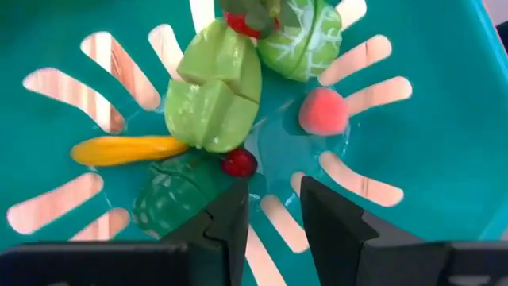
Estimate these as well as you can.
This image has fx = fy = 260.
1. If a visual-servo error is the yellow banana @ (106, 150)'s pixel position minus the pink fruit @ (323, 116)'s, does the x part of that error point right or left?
left
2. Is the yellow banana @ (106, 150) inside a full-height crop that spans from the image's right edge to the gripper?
no
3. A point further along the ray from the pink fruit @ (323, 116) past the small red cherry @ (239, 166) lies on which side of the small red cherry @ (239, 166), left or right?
left
